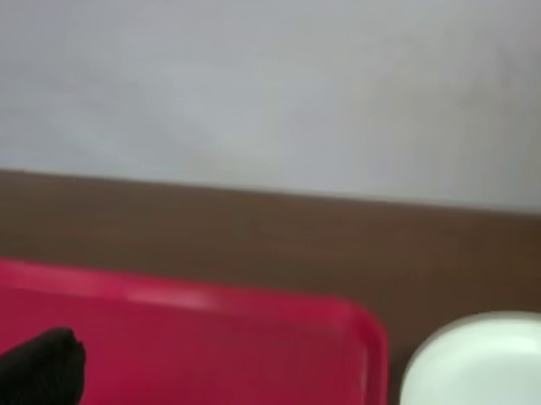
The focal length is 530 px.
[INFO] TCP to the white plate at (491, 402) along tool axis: 17.9 centimeters
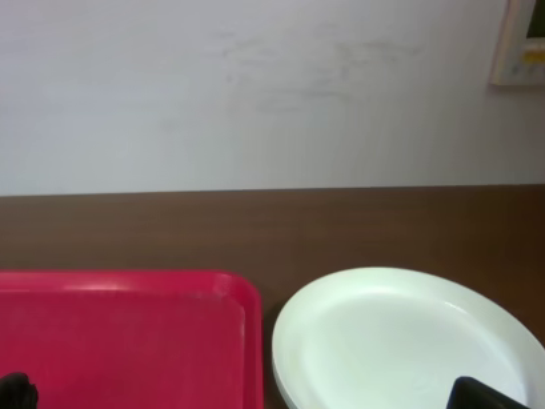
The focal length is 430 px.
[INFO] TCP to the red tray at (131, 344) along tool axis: 21.2 centimeters
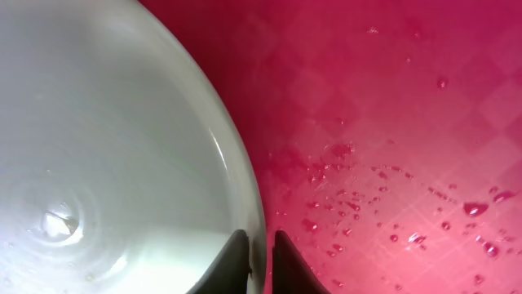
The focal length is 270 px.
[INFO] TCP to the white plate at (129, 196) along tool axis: 1.5 centimeters
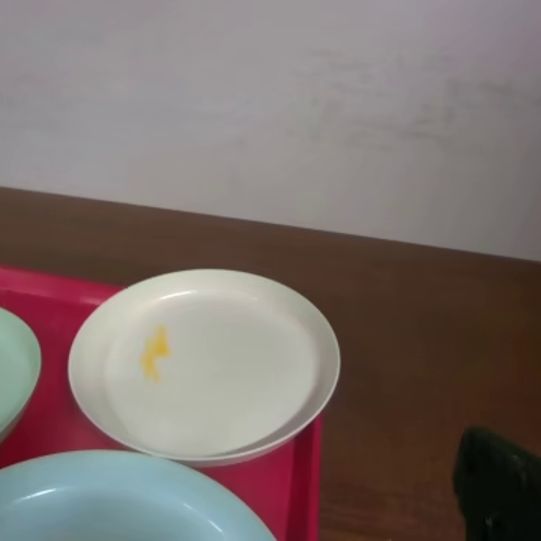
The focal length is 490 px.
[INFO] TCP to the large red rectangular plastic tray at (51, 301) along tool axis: 30.6 centimeters
